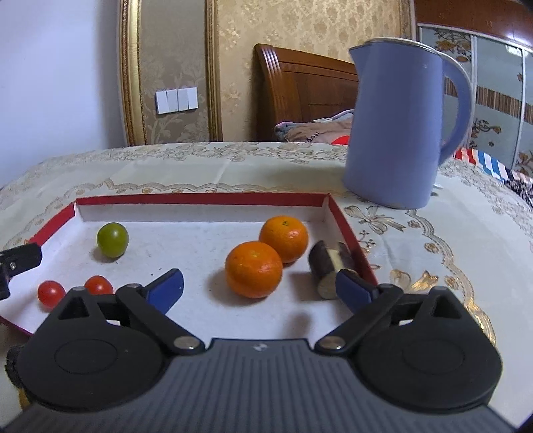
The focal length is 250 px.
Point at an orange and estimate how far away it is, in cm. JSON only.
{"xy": [254, 268], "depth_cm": 16.6}
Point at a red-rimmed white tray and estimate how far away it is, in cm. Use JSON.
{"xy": [189, 233], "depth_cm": 25.1}
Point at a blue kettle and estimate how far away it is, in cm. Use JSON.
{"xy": [396, 149], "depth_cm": 28.1}
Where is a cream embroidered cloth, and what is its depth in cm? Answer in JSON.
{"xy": [469, 242], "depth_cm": 22.6}
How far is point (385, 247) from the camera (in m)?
0.232
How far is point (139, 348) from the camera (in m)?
0.050
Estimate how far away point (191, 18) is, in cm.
74.3
